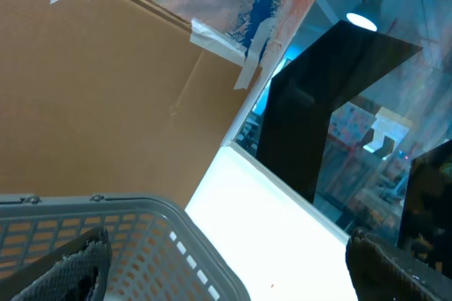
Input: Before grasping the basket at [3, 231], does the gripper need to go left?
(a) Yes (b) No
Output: (a)
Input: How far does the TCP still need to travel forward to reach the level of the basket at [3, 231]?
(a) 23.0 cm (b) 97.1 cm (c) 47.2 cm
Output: (a)
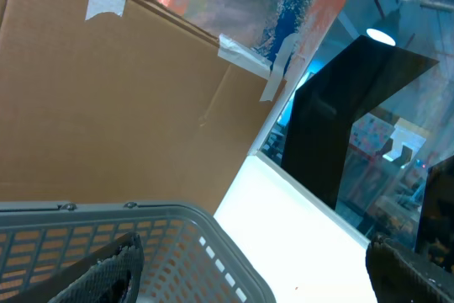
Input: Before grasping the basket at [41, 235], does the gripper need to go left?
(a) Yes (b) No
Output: (a)
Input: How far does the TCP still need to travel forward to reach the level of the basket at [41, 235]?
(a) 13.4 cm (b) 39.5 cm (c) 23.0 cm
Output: (c)
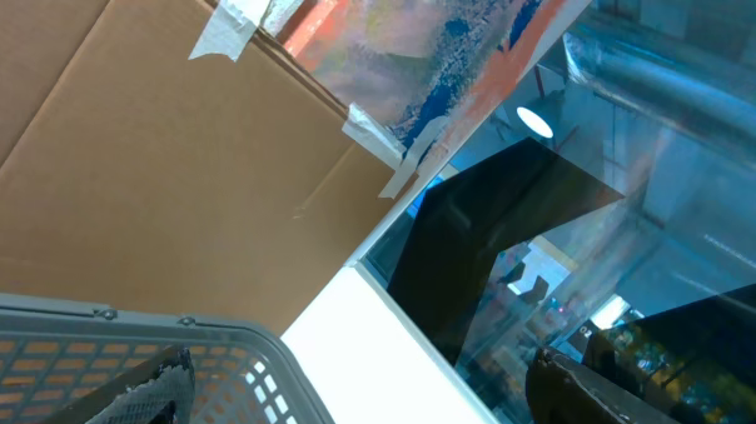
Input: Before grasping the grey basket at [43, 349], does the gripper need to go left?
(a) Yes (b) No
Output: (a)
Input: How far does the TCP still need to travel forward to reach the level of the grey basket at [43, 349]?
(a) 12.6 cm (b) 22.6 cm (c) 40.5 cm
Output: (b)
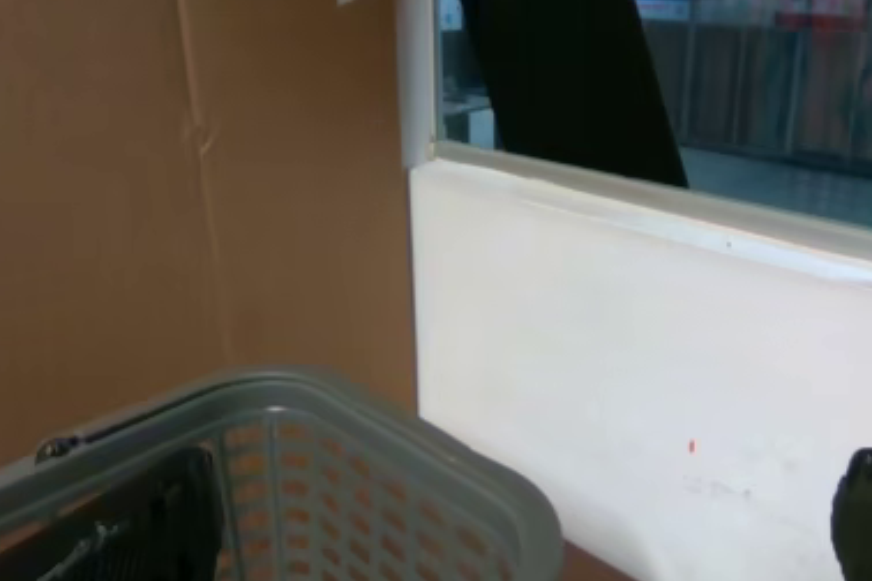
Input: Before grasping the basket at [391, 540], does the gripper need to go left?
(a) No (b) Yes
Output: (b)
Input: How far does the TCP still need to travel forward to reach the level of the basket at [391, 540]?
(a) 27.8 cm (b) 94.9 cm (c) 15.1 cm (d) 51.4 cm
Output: (a)
